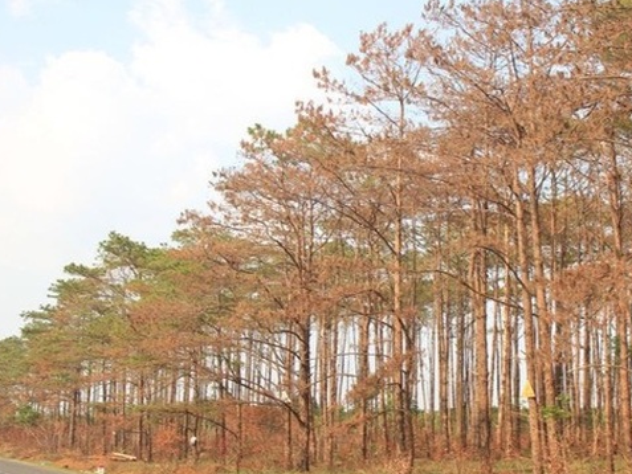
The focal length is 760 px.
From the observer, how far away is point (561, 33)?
50.1 feet

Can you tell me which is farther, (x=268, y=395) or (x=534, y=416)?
(x=268, y=395)

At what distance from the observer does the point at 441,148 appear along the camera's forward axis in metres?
18.6

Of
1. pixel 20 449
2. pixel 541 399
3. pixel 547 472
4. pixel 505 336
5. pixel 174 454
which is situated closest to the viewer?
pixel 547 472

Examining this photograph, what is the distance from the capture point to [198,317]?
28710mm

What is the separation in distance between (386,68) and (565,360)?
9.00 metres

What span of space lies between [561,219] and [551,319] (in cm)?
1469

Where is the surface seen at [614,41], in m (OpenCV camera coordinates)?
(5.70, -3.74, 14.30)

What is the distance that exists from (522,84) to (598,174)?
6.06 meters

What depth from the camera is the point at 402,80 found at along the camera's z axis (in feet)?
65.0

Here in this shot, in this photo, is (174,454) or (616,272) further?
(174,454)

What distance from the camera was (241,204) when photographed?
2660cm

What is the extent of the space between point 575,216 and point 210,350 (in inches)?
592

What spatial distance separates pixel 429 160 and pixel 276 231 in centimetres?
946

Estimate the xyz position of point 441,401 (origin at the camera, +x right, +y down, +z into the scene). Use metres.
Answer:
(5.70, 7.47, 33.87)

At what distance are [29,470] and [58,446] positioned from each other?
3458 cm

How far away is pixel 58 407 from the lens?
71187 mm

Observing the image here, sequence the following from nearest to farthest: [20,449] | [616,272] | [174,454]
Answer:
[616,272], [174,454], [20,449]

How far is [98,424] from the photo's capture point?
6658 cm

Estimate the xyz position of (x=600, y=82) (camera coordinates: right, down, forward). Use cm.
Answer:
(562, -305, 1475)

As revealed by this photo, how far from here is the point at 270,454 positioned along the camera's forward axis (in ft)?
121

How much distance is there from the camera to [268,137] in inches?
1051

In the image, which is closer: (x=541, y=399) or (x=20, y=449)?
(x=541, y=399)
